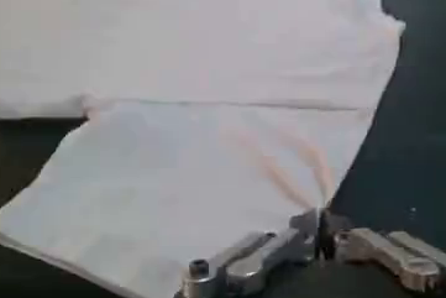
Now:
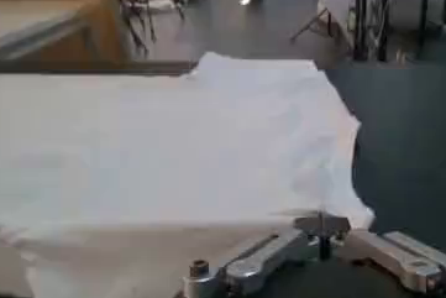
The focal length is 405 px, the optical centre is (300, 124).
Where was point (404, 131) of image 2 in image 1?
[433, 7]
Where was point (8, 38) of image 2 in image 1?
out of view
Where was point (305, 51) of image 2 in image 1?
out of view
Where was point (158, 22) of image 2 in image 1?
out of view
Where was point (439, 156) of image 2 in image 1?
out of view
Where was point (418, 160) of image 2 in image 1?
out of view
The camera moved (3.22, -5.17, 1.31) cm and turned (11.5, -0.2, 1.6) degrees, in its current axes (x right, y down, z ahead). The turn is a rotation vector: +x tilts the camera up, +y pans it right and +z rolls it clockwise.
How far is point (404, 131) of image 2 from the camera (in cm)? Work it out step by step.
In image 1: (433, 7)
Lens distortion: small
With the camera's turn undone = (433, 7) rotated by (-11.5, 0.2, -1.6) degrees = (428, 88)
Parallax in y = 88 − 131 = -43 px
Pixels from centre = 88 − 124 = -36 px
Depth = (focal length × move down − pixels from centre × move ahead) ÷ parallax = (405 × (-5.17) − (-36) × 1.31) ÷ (-43) = (-2093.85 − (-47.16)) ÷ (-43) = -2046.69 ÷ (-43) = 47.6 cm
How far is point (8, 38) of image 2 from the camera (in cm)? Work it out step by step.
In image 1: out of view, so can't triangulate
Depth by eye ≈ 91.3 cm
